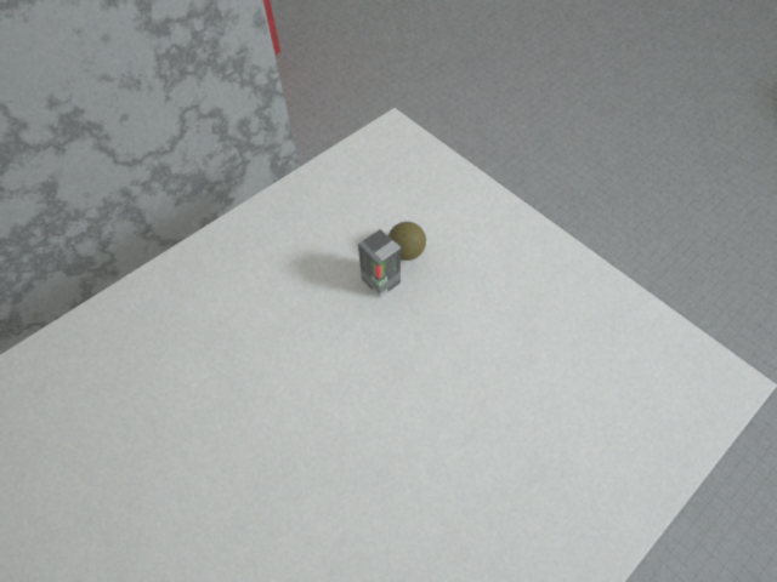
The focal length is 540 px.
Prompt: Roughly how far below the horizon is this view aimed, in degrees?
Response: 58°.

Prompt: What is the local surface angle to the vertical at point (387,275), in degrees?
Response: 0°.

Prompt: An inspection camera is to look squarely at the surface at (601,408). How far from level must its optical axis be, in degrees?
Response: 90°.

